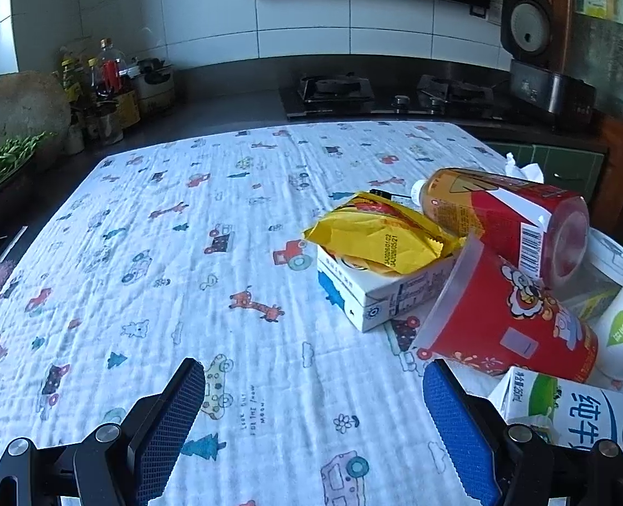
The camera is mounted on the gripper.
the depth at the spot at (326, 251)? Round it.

About 26 cm

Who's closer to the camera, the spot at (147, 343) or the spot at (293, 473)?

The spot at (293, 473)

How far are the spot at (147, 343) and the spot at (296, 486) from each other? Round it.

About 16 cm

